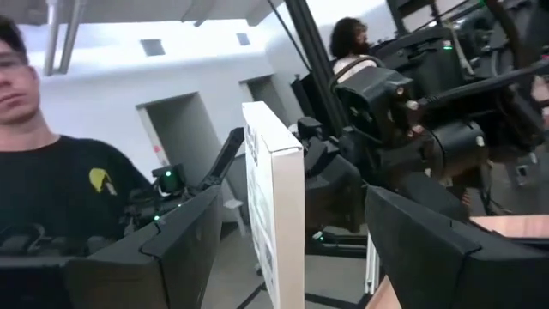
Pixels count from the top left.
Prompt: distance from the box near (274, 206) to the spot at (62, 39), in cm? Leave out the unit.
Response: 370.1

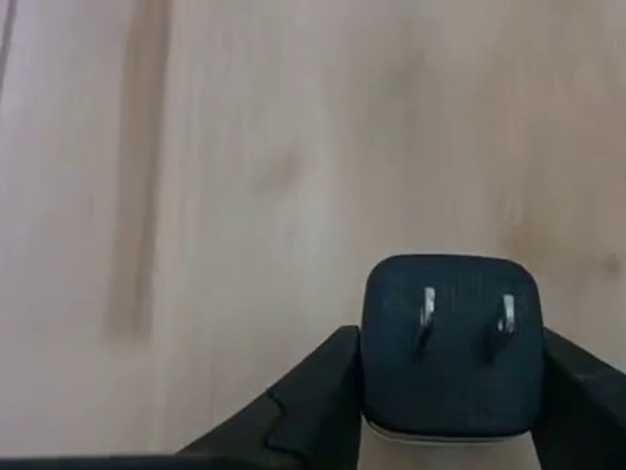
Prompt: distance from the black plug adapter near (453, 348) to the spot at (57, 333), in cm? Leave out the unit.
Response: 9.6

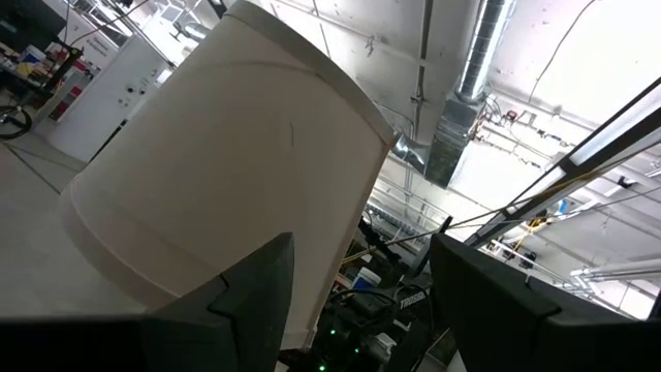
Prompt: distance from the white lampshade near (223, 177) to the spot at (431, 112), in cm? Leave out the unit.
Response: 358.6

